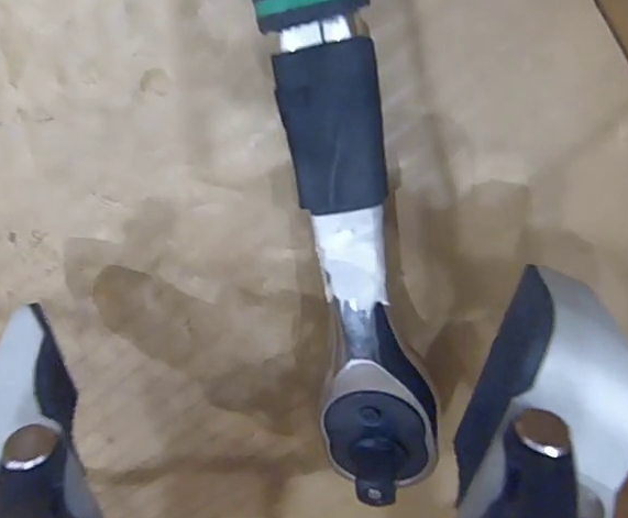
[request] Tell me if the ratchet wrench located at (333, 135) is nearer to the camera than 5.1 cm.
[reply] No.
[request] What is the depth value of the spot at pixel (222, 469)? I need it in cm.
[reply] ~16.7 cm.
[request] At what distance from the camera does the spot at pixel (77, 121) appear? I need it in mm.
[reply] ~122 mm.
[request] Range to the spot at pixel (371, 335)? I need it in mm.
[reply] ~118 mm.
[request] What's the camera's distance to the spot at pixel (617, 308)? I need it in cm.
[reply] ~14.1 cm.
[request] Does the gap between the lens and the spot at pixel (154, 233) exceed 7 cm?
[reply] Yes.
